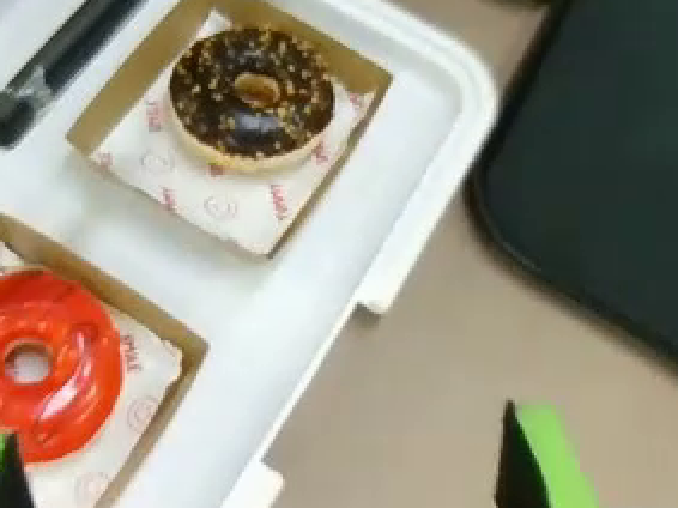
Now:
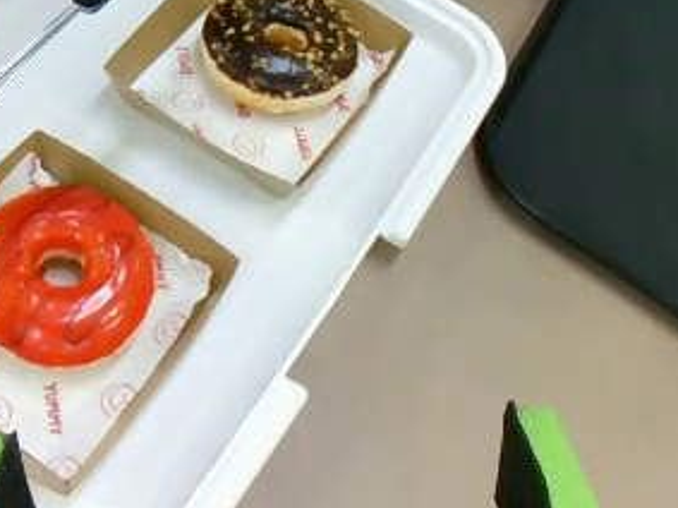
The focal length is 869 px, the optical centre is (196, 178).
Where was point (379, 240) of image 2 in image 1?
[359, 308]
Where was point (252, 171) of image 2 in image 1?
[224, 240]
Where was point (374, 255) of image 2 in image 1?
[354, 323]
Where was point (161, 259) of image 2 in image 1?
[133, 340]
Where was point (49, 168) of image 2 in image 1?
[14, 248]
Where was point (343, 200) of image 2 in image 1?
[322, 262]
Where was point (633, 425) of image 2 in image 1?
[628, 482]
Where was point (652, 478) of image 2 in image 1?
out of view
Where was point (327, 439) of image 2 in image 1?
out of view
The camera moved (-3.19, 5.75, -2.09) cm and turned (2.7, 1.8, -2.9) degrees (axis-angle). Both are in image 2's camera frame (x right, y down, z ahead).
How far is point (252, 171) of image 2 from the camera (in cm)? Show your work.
Same point in image 1: (224, 240)
Lens distortion: small
Corrected for the turn = (224, 240) rotated by (-2.7, -1.8, 2.9) degrees = (193, 282)
Shift in y = 282 - 171 = 111 px
Pixels from centre = 282 - 178 = 104 px
Depth = (focal length * move down - pixels from centre * move ahead) / shift = (869 * 5.75 - 104 * (-2.09)) / 111 = (4996.75 - (-217.36)) / 111 = 5214.11 / 111 = 47.0 cm
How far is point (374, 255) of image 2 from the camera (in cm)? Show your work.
Same point in image 1: (354, 323)
Lens distortion: small
Corrected for the turn = (354, 323) rotated by (-2.7, -1.8, 2.9) degrees = (319, 372)
Shift in y = 372 - 255 = 117 px
Pixels from centre = 372 - 178 = 194 px
Depth = (focal length * move down - pixels from centre * move ahead) / shift = (869 * 5.75 - 194 * (-2.09)) / 117 = (4996.75 - (-405.46)) / 117 = 5402.21 / 117 = 46.2 cm
